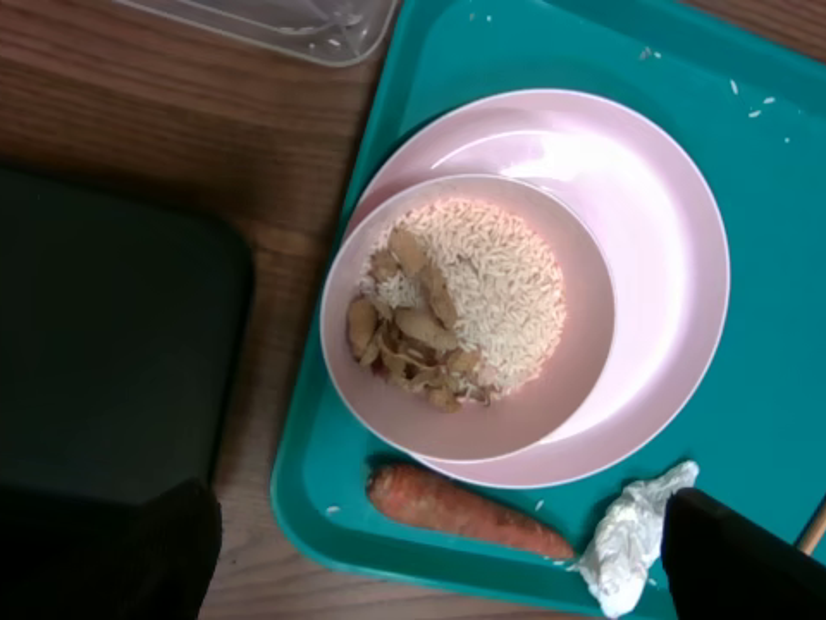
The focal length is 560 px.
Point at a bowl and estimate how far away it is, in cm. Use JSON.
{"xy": [482, 433], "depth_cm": 25.1}
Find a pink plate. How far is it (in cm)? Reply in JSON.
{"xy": [558, 138], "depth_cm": 25.4}
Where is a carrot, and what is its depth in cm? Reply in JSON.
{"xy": [417, 498], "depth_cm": 26.6}
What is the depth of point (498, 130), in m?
0.248
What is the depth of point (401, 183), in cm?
24.2
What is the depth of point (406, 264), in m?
0.243
